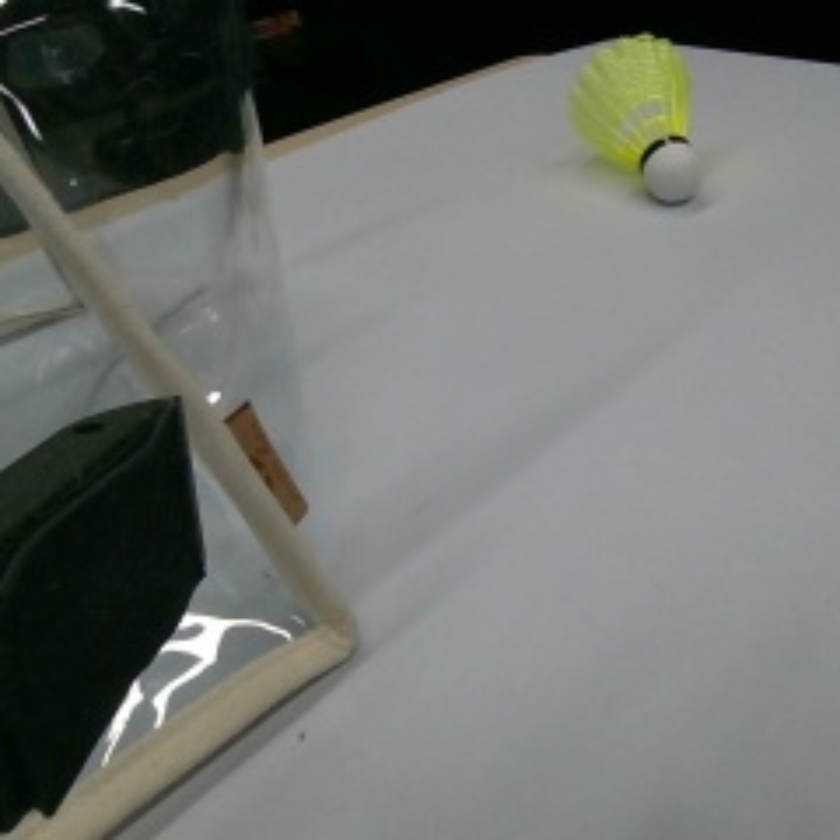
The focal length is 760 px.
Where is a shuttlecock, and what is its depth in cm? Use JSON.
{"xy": [635, 110], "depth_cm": 36.6}
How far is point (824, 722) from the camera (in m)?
0.157
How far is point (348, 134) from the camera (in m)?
0.475
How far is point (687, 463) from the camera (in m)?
0.221
